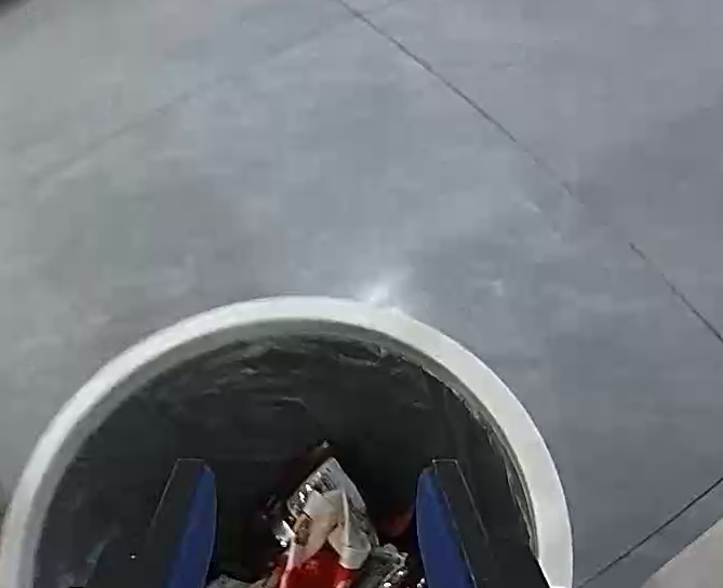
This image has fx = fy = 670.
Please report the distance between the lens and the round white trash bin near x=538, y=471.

Around 0.24 m

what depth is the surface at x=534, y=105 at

Around 0.75 m

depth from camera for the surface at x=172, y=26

Around 1.06 m

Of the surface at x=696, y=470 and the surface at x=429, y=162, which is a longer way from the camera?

The surface at x=429, y=162

